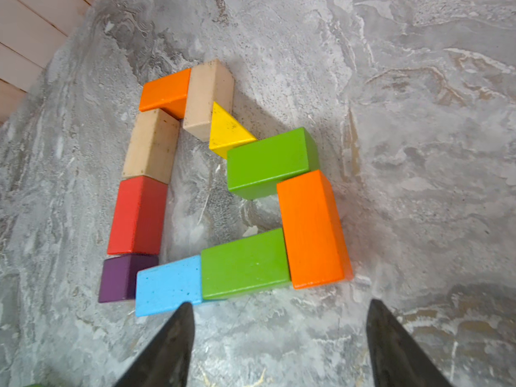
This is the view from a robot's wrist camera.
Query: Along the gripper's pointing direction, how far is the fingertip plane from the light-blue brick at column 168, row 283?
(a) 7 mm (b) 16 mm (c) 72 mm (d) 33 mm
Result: c
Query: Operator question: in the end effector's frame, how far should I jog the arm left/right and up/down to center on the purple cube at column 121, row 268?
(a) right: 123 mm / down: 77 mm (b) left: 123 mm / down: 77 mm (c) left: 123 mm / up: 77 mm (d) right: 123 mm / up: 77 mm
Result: b
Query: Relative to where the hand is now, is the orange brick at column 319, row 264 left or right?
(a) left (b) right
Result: b
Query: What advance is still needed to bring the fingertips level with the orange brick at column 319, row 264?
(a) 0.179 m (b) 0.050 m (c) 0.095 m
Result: b
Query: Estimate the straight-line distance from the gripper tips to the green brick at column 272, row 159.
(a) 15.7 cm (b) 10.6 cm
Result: b
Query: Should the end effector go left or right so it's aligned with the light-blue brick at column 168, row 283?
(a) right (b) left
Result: b
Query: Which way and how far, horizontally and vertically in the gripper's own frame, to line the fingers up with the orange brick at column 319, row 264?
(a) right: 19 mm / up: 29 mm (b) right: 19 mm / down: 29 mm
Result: b
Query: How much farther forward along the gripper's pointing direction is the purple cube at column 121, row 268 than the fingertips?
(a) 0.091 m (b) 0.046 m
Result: a
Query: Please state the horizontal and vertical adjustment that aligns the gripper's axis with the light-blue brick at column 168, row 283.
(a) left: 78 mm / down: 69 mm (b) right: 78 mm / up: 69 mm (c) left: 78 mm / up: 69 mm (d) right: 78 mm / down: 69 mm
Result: a
